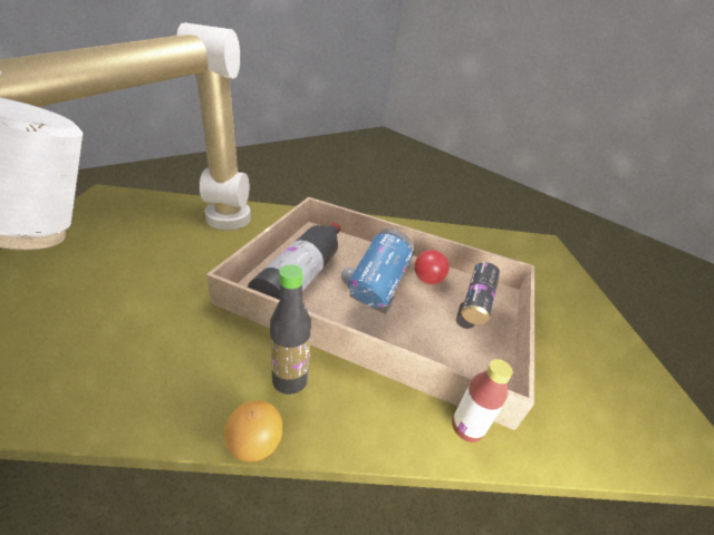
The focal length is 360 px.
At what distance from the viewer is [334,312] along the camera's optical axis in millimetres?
739

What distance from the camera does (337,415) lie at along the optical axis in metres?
0.562

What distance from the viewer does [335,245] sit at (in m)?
0.837

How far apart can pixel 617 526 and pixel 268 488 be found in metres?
1.155

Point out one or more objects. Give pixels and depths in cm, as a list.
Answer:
- jar [380, 268]: 68.3 cm
- bottle [302, 255]: 74.2 cm
- can [481, 293]: 69.5 cm

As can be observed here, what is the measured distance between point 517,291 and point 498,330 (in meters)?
0.167

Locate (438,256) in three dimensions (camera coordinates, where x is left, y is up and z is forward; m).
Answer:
(-0.186, 0.024, 0.809)

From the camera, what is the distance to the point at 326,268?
857 millimetres

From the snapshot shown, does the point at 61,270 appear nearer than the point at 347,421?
No

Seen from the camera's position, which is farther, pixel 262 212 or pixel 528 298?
pixel 262 212

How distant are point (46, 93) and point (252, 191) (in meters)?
2.288

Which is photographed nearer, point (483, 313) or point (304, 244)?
point (483, 313)

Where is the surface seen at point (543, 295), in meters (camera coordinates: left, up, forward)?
(-0.458, -0.070, 0.876)

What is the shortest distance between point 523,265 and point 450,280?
0.563ft

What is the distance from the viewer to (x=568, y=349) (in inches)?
29.08

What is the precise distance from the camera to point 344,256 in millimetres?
902

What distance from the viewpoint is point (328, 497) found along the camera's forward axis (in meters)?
1.148

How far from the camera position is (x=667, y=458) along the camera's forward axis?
57.0 cm
